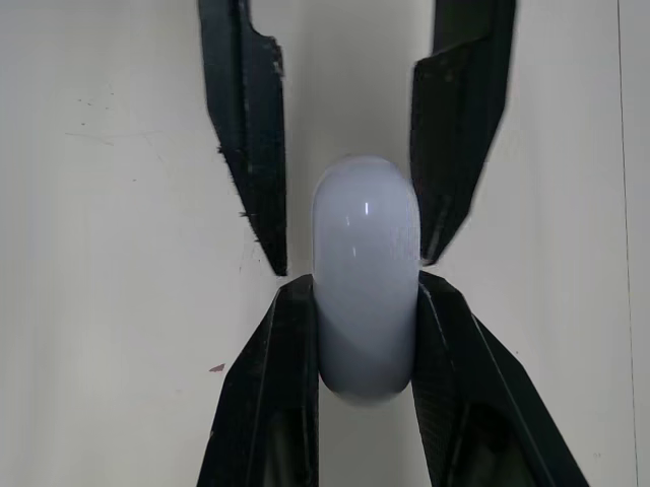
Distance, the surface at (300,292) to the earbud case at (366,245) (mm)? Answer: 16 millimetres
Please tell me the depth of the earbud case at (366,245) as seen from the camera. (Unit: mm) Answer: 72 millimetres
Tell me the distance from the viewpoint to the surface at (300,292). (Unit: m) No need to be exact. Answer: 0.08 metres
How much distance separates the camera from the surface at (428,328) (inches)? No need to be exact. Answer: 3 inches
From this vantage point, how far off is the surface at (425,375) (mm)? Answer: 73 millimetres
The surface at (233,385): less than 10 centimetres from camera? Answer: yes
